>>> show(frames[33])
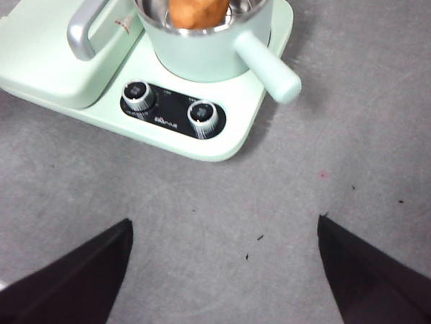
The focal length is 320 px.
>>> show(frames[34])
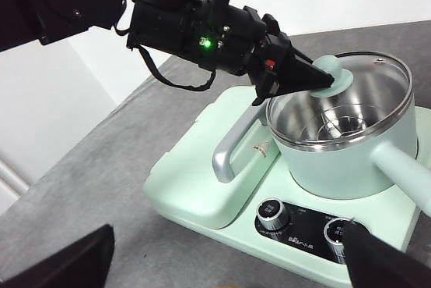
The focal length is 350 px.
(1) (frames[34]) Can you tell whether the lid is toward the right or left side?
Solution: Right.
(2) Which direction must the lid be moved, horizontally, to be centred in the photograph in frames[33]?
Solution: Right.
